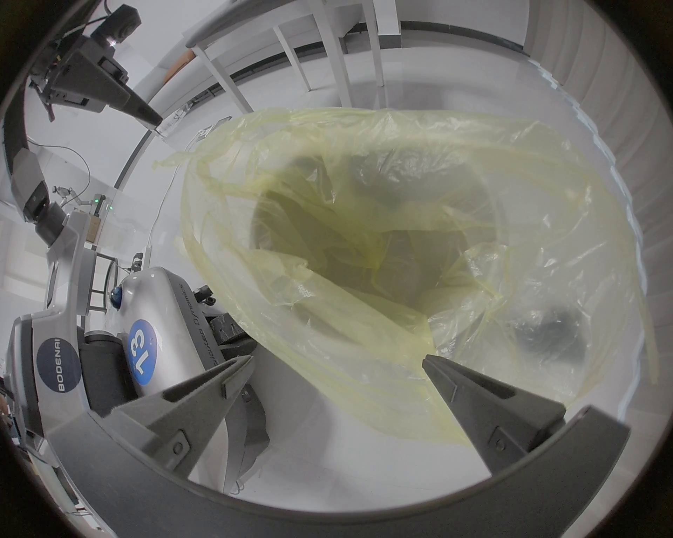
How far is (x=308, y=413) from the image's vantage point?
328mm

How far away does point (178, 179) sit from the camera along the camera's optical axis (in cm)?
71.7

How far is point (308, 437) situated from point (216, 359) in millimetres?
285

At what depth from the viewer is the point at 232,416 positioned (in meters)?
0.183

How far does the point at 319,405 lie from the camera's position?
328 millimetres

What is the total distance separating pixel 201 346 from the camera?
0.683 ft

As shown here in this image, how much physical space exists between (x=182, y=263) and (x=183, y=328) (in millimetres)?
497

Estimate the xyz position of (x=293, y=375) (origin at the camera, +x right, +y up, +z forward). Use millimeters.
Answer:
(-93, -229, 357)

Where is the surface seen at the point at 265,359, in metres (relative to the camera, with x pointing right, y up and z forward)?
(-0.164, -0.207, 0.379)

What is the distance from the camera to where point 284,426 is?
0.331 m

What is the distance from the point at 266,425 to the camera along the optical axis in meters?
0.341

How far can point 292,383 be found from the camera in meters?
0.353

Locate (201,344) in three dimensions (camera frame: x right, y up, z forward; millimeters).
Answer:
(-192, -106, 211)

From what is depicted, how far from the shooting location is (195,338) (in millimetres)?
208

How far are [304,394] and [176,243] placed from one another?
727 millimetres
